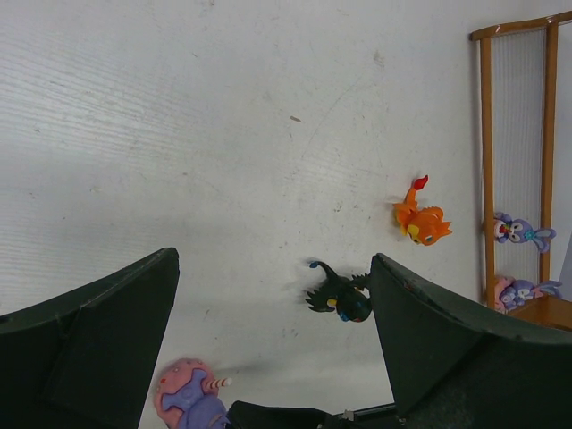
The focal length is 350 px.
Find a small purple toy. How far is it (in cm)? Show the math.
Location: (519, 231)
Edge pixels: (519, 243), (526, 221)
Span in pixels = √((526 − 519)² + (243 − 221)²) = 23 px
Physical span ≈ 3.5 cm
Distance = focal length × physical span / span in pixels = 350 × 3.5 / 23 = 53.3 cm
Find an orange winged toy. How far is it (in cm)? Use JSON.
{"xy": [424, 223], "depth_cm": 40.8}
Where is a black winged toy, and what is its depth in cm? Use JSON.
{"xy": [340, 295], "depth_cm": 37.9}
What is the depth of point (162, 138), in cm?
29.3
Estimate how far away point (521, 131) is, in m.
0.552
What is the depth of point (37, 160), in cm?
25.2
